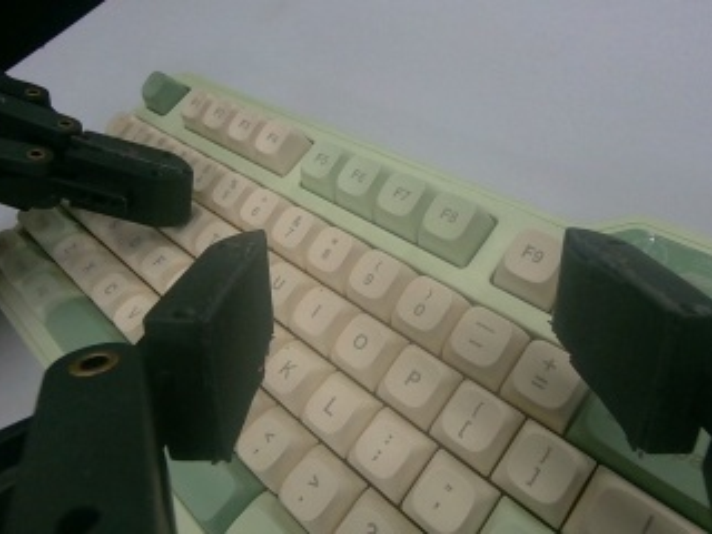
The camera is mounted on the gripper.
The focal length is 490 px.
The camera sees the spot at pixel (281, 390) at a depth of 0.141 m.
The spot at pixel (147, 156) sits 0.180 m from the camera.
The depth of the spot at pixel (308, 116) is 0.258 m.
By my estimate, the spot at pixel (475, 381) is 0.126 m from the camera.
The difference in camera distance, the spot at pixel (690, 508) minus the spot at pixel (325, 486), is -0.028 m.
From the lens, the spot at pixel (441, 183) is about 0.159 m away.
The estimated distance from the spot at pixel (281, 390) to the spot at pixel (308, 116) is 0.164 m.
